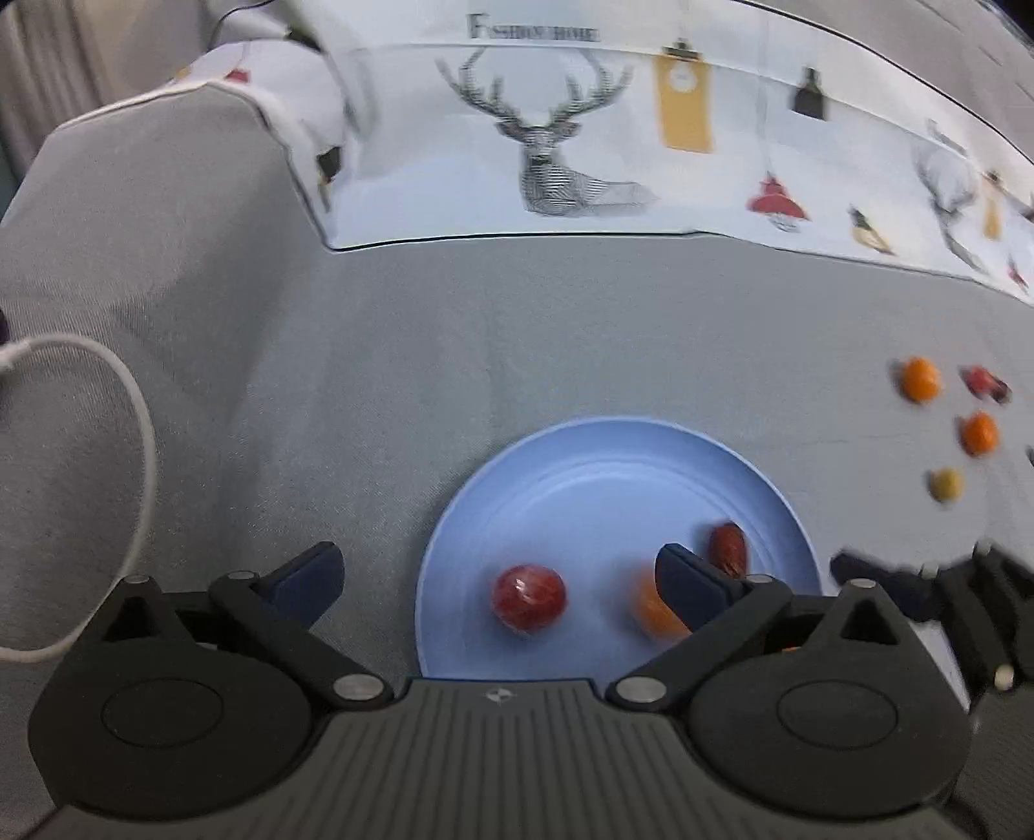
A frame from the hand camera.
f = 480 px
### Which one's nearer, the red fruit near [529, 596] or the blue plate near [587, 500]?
the red fruit

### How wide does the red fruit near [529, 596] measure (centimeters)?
about 3.2 cm

